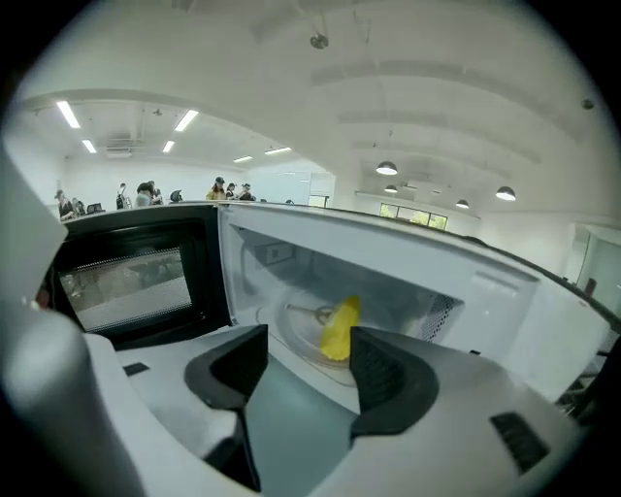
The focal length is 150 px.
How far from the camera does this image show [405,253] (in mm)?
74

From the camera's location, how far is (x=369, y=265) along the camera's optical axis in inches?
3.54

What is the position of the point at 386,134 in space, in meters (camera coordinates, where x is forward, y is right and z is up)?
(3.092, 2.075, 3.213)

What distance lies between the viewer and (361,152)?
4316 mm

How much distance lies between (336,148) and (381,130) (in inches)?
52.84

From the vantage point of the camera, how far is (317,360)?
0.19m

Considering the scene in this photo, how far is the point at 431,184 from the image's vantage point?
4.34m

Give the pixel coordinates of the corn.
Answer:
(337, 331)

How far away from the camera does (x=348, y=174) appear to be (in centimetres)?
489.5

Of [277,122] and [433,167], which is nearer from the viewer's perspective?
[277,122]

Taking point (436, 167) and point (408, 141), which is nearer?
point (408, 141)

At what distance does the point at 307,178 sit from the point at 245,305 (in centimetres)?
560.7

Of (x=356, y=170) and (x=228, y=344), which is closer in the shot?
(x=228, y=344)

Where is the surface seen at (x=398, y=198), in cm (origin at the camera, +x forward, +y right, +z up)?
(587.7, 399.8, 245.1)

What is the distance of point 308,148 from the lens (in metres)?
2.81

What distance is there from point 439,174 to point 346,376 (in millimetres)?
6763

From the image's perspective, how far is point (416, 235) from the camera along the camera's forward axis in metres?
0.07

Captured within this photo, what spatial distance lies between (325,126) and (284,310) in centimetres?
413.1
